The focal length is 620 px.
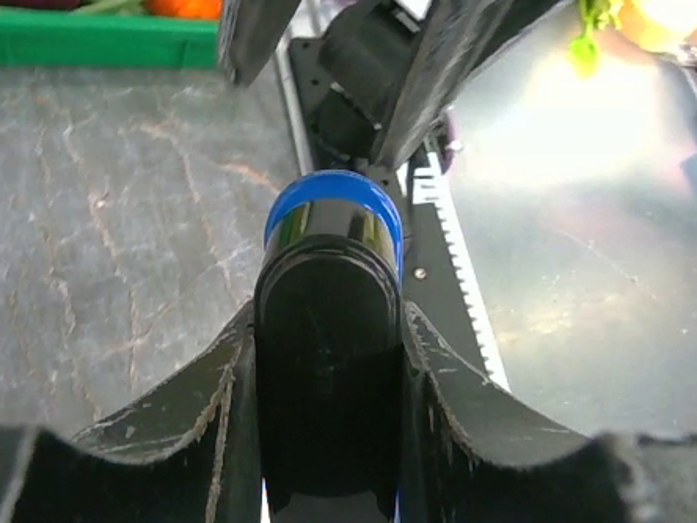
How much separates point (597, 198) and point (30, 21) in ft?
1.654

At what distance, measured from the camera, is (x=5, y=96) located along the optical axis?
0.437 metres

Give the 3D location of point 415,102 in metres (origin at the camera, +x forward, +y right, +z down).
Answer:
(0.124, 0.014, -0.032)

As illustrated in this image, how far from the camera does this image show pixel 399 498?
0.388 ft

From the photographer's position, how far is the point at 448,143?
0.550 meters

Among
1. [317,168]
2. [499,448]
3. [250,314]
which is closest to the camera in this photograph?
[499,448]

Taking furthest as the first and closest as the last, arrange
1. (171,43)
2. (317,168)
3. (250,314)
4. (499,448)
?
(317,168) > (171,43) > (250,314) > (499,448)

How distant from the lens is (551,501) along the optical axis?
0.151ft

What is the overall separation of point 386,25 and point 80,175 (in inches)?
9.41

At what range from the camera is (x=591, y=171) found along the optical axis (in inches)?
23.86

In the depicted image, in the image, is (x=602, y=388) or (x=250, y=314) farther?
(x=602, y=388)

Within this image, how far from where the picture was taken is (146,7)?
0.460 meters

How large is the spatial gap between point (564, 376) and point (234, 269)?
279 mm

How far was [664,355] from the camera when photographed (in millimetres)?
548

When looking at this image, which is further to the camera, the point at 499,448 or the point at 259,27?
the point at 259,27

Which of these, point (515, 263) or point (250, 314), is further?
point (515, 263)

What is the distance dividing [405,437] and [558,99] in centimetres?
59.5

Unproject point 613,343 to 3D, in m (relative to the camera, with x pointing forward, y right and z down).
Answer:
(0.535, 0.228, 0.070)

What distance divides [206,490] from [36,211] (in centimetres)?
40.5

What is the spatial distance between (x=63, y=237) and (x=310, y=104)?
0.221 meters

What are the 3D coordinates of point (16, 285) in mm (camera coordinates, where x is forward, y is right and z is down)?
(394, -215, 15)

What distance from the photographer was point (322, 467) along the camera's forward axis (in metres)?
0.118

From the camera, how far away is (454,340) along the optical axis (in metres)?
0.484
